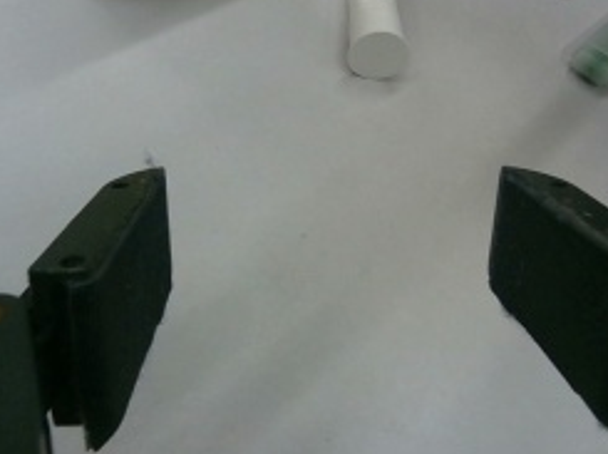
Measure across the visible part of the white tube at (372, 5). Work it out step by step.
Physical size ≈ 2.1 cm
Edge pixels: (349, 6), (396, 5)
Apparent size = √((396 − 349)² + (6 − 5)²) = 47 px
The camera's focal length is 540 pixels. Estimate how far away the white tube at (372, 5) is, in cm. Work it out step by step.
Depth = focal length × physical size / apparent size = 540 × 2.1 / 47 = 24.1 cm
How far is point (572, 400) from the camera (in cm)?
17.3
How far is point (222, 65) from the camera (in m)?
0.237
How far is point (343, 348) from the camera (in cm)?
17.1
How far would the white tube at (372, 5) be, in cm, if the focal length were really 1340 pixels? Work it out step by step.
Depth = focal length × physical size / apparent size = 1340 × 2.1 / 47 = 59.9 cm
